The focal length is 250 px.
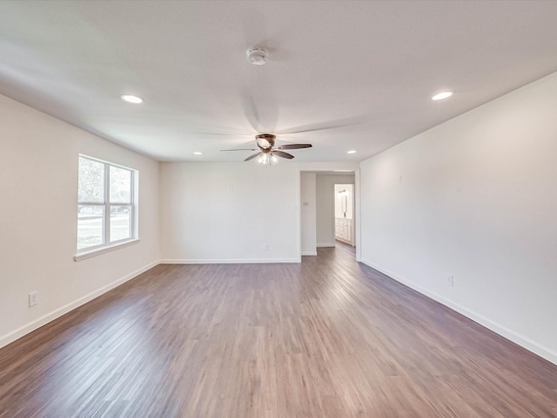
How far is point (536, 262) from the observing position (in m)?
2.26

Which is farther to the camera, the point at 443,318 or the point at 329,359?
the point at 443,318

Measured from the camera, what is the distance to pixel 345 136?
371 cm

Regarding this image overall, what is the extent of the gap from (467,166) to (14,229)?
4.81m

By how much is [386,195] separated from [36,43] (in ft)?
16.1

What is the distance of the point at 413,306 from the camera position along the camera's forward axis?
10.7 feet

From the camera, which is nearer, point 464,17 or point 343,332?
point 464,17

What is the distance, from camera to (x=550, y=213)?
2.15 meters

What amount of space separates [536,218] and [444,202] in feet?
3.43

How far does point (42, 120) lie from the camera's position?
8.44 feet

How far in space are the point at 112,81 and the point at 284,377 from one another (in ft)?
8.92

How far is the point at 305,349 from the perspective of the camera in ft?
7.35

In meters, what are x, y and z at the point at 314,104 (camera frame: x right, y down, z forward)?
(0.35, -1.05, 2.51)

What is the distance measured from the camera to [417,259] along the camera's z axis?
3859 millimetres

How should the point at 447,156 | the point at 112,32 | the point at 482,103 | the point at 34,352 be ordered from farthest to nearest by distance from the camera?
the point at 447,156 → the point at 482,103 → the point at 34,352 → the point at 112,32

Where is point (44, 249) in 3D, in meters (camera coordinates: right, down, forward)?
(-2.60, 0.44, 2.60)

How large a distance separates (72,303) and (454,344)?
4277 millimetres

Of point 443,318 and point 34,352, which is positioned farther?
point 443,318

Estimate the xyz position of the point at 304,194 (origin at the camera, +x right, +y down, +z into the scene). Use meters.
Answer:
(0.70, -0.41, 6.85)

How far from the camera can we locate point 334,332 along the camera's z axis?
2.57 metres

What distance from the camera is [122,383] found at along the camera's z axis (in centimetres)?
175

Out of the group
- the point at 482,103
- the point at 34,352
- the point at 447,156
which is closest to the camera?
the point at 34,352

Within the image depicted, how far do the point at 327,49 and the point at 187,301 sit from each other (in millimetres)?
3310
